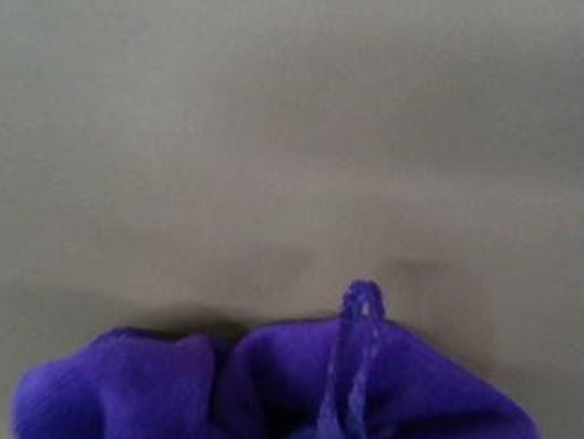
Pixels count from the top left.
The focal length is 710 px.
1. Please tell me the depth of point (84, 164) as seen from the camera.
7.6 inches.
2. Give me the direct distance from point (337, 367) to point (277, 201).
1.9 inches.
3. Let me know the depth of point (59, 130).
7.5 inches.
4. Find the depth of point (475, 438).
7.4 inches.
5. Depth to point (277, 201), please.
7.6 inches.
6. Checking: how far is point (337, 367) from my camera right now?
7.3 inches.
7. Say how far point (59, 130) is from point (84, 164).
0.4 inches.
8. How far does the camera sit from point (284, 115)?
7.3 inches.
